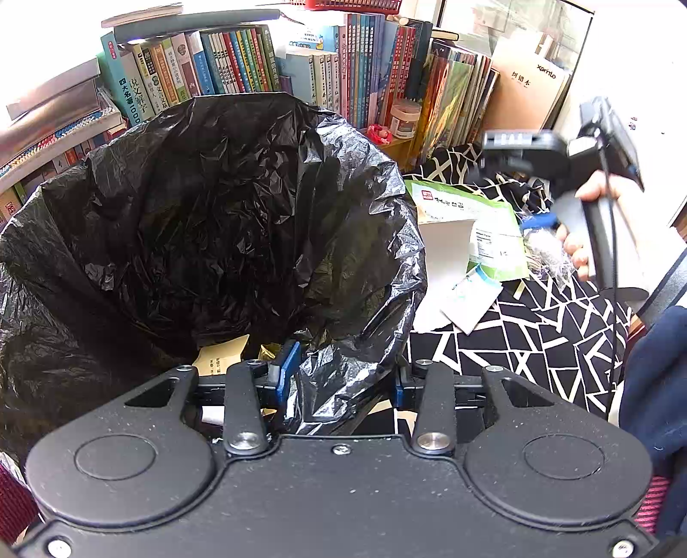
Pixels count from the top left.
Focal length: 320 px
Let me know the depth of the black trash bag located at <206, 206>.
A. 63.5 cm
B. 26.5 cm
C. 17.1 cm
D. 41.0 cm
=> B. 26.5 cm
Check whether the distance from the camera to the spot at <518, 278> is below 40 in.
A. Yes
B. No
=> A. Yes
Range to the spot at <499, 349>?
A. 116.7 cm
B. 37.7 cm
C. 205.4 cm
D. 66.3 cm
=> B. 37.7 cm
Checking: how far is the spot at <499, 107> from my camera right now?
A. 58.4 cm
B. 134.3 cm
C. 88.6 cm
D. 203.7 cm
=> A. 58.4 cm
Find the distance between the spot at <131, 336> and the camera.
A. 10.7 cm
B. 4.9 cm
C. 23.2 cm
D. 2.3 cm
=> C. 23.2 cm
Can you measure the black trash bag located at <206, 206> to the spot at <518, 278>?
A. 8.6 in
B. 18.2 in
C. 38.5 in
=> B. 18.2 in
